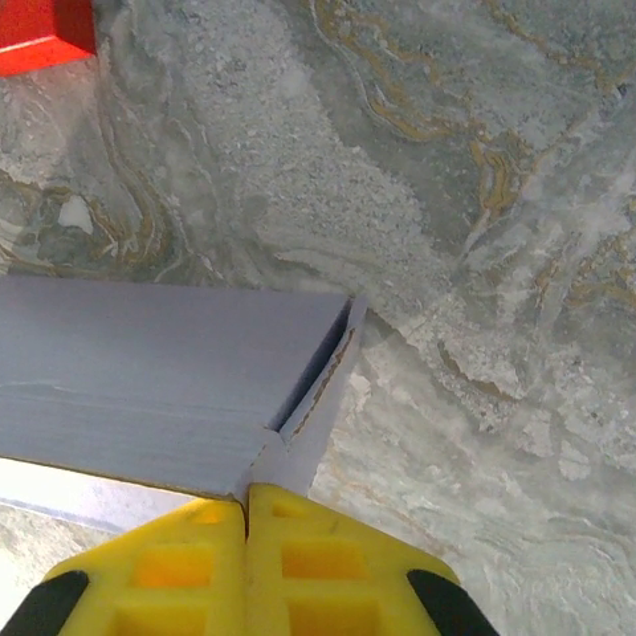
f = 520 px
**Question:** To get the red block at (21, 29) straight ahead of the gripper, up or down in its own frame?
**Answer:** up

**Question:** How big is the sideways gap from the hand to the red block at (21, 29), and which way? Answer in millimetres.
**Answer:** left by 97 millimetres

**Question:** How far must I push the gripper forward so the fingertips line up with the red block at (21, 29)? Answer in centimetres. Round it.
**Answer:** around 19 centimetres

